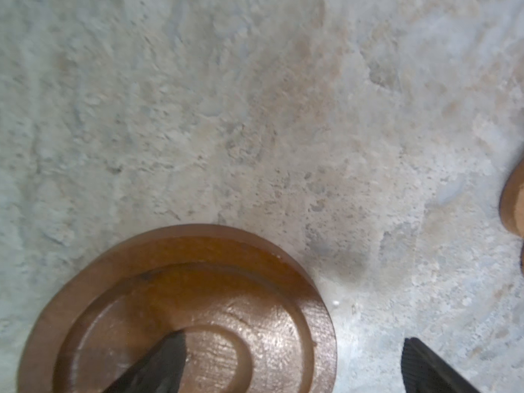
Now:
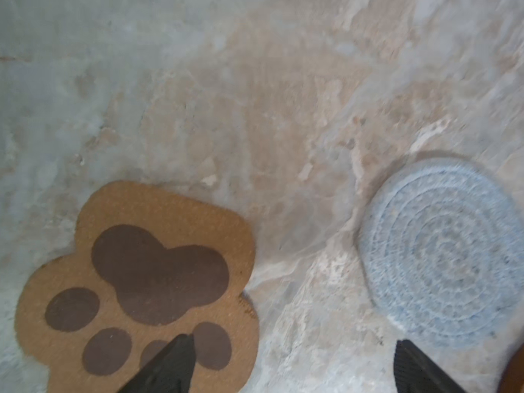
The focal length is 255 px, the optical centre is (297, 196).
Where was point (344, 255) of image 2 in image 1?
out of view
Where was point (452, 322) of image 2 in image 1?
out of view
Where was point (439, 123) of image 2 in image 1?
out of view
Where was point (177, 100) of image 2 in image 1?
out of view
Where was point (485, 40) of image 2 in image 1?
out of view
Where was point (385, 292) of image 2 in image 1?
out of view
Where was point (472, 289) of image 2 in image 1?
out of view
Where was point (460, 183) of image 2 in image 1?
out of view
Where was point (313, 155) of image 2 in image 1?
out of view
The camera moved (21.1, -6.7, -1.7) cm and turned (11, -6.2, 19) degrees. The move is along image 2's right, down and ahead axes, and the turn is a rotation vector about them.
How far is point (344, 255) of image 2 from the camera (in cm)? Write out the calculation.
In image 1: out of view, so can't triangulate
Estimated depth ≈ 14.2 cm
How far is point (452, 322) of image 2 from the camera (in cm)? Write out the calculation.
In image 1: out of view, so can't triangulate
Estimated depth ≈ 14.6 cm
